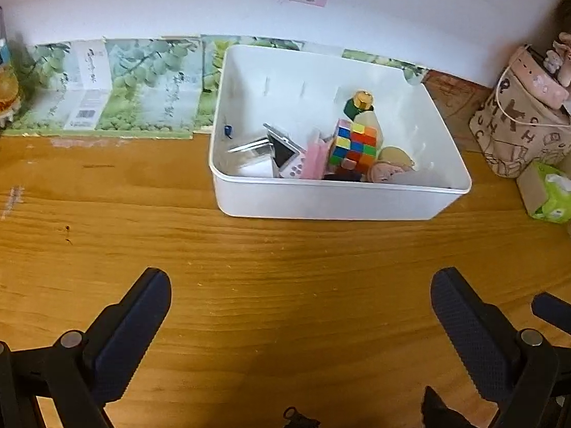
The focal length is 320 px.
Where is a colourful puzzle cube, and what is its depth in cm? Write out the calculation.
Position in the image: (355, 141)
Opposite edges: (350, 171), (358, 123)
Size in pixels = √((358 − 350)² + (171 − 123)²) = 49 px
True size ≈ 6.7 cm
Distance from the camera = focal length × true size ÷ size in pixels = 320 × 6.7 ÷ 49 = 43.8 cm
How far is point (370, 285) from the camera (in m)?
0.35
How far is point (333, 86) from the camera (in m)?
0.51
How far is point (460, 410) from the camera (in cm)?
26.6
